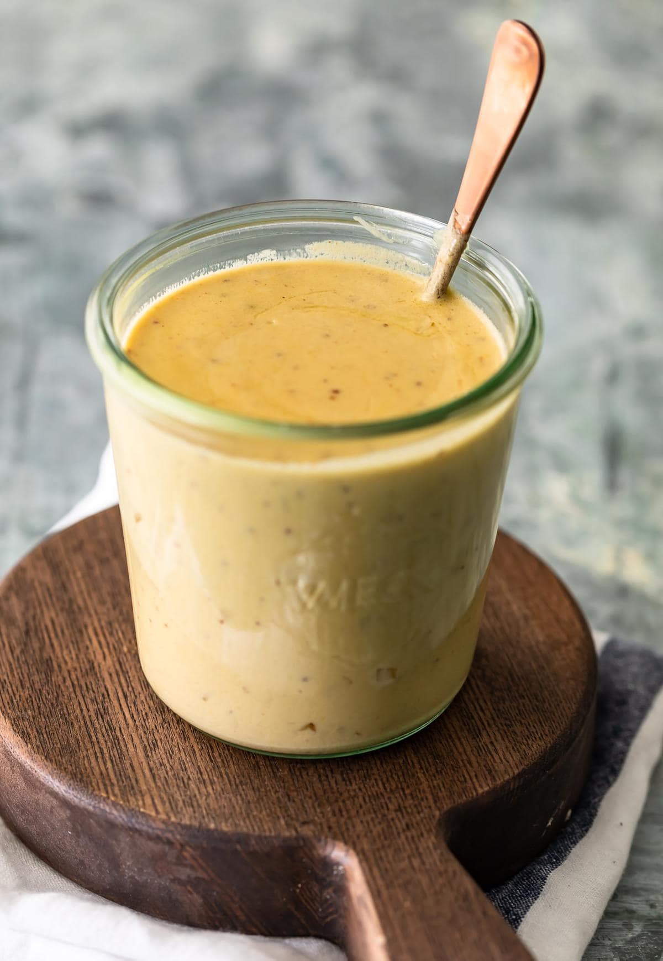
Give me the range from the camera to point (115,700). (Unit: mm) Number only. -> 466
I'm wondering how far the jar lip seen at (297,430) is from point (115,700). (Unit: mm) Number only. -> 118
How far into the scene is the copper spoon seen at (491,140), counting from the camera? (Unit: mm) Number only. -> 409
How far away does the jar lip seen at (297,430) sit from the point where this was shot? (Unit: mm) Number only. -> 381
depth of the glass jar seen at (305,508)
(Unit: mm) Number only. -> 395
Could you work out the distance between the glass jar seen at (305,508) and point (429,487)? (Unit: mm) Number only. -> 28
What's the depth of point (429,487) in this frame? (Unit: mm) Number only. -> 400
